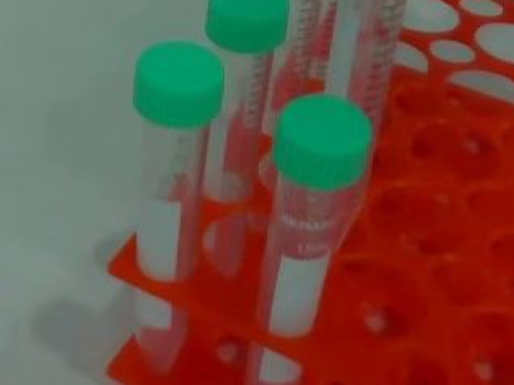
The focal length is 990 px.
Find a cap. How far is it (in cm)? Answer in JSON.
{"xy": [326, 135], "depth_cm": 20.9}
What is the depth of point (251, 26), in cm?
24.1
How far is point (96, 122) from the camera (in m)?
0.387
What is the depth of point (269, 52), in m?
0.250
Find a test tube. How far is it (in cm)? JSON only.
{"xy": [178, 98], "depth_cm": 21.9}
